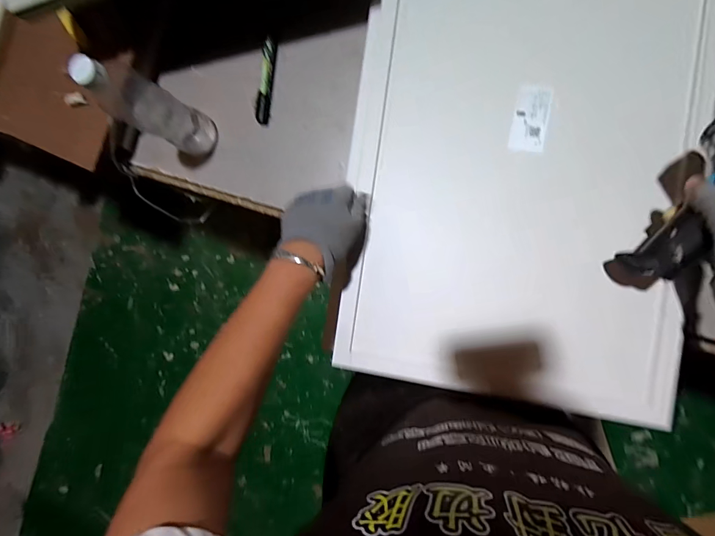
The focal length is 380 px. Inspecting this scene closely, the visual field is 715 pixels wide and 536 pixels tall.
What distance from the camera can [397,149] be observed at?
0.465 meters

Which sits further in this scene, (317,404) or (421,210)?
(317,404)

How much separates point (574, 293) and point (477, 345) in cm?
12.3

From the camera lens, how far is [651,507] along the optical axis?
24.3 cm

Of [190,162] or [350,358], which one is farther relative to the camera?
[190,162]

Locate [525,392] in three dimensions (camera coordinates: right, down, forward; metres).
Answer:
(0.192, 0.143, 0.436)

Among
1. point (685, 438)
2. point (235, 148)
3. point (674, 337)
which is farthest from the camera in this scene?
point (685, 438)

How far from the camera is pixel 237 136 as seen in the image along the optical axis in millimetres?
573

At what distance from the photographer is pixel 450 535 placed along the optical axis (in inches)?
7.61

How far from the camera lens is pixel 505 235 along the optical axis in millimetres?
452

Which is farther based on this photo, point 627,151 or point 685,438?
point 685,438

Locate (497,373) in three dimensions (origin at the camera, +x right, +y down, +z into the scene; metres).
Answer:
(0.162, 0.122, 0.442)

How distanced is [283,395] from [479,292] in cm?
104.4

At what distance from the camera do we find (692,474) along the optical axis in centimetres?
106.6

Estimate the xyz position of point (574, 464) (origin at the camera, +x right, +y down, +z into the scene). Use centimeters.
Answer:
(15.9, 14.4, 27.9)

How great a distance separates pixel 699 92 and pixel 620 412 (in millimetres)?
353

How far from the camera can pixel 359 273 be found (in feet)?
1.540

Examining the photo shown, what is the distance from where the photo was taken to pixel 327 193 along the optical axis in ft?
1.368

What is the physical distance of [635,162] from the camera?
1.390ft

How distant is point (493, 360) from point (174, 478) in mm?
340

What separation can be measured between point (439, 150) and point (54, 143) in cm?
54.8

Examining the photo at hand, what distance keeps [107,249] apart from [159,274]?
257 millimetres

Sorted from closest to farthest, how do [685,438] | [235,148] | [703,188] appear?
[703,188] < [235,148] < [685,438]
